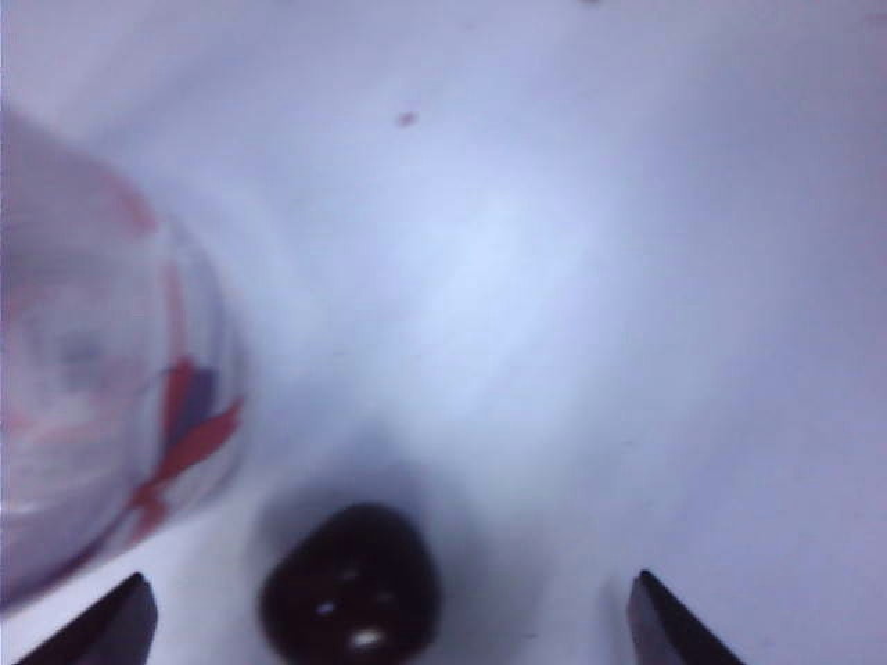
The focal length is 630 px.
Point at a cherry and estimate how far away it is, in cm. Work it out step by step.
Pixel: (349, 583)
Edges: (265, 583), (438, 583)
Apparent size = 438 - 265 = 173 px
Real size ≈ 2.9 cm
Distance from the camera = focal length × real size / apparent size = 630 × 2.9 / 173 = 10.6 cm
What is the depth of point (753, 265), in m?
0.124
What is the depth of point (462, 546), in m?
0.121
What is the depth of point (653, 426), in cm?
12.2
